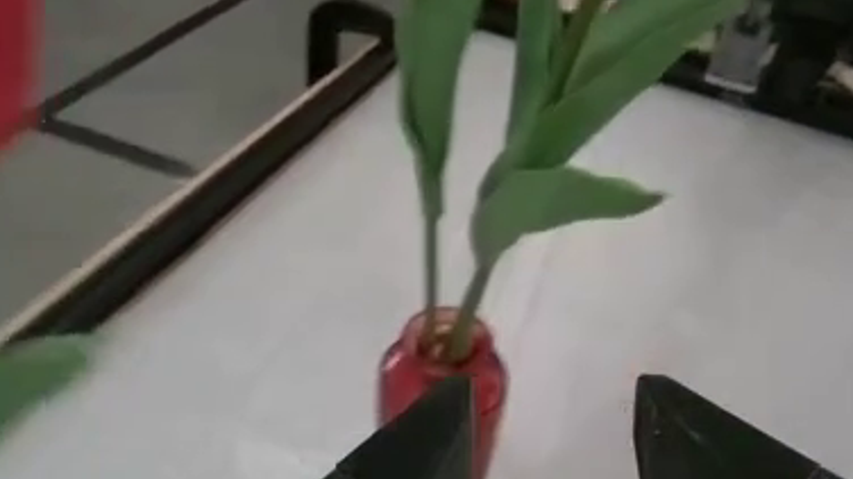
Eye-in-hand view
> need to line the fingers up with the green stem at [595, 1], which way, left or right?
right
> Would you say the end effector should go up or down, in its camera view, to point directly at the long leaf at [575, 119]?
up
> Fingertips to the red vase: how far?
~16.9 cm
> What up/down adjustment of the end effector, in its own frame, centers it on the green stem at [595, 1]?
5.9 cm up
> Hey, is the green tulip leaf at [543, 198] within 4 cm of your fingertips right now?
no
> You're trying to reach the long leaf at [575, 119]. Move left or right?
right
